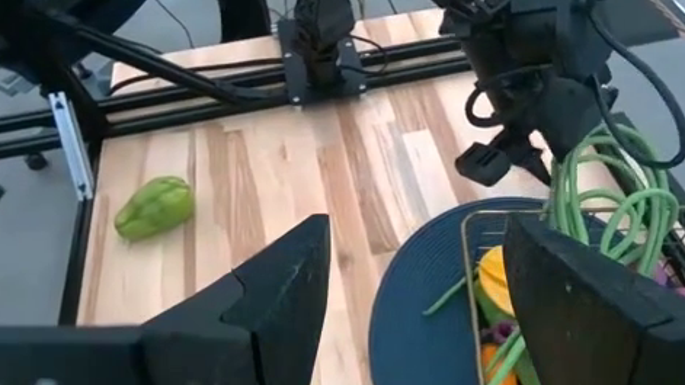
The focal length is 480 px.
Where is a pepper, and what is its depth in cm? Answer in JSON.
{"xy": [153, 207], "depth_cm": 60.9}
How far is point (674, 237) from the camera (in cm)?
59.1
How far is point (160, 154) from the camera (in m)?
0.717
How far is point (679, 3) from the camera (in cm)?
226.9
